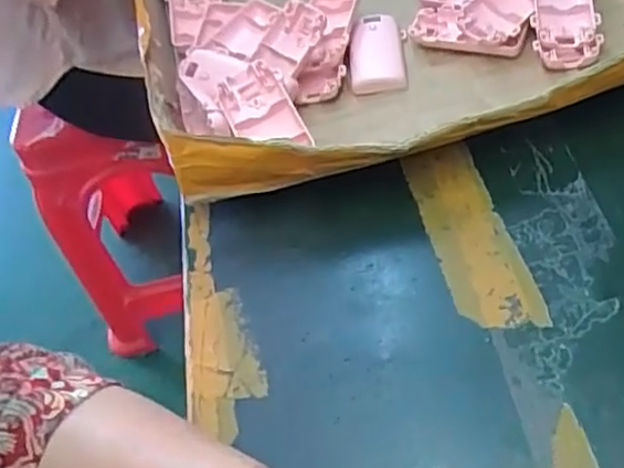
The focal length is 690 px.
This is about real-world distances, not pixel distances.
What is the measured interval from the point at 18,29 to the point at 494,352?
0.762 m

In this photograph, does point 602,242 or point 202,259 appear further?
point 202,259

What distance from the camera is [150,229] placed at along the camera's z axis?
1.637 meters

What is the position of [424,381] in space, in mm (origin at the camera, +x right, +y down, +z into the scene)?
(63, 81, 375)

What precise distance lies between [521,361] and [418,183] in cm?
15.6

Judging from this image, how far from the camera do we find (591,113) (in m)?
0.471

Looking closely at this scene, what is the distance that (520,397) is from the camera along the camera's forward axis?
0.353 meters

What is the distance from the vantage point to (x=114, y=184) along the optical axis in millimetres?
1628

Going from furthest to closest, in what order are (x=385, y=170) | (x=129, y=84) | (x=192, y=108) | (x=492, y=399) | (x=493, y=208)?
(x=129, y=84) > (x=192, y=108) > (x=385, y=170) > (x=493, y=208) > (x=492, y=399)

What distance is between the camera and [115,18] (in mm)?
924

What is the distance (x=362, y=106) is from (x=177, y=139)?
150 mm

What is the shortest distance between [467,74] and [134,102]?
56.9 cm

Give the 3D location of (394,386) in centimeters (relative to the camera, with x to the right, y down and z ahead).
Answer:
(4.7, 8.3, 37.7)

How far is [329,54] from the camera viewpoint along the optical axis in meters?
0.552

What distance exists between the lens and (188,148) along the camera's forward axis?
0.450 metres

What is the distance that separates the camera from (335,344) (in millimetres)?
404

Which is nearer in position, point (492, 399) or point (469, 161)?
point (492, 399)

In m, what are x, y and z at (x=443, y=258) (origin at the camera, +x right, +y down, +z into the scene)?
(0.084, 0.016, 0.427)

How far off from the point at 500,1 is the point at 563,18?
0.057 meters

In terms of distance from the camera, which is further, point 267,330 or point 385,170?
point 385,170

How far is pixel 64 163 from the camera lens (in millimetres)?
1124

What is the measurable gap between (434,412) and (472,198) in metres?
0.155

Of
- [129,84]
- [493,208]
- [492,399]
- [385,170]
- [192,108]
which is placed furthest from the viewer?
[129,84]
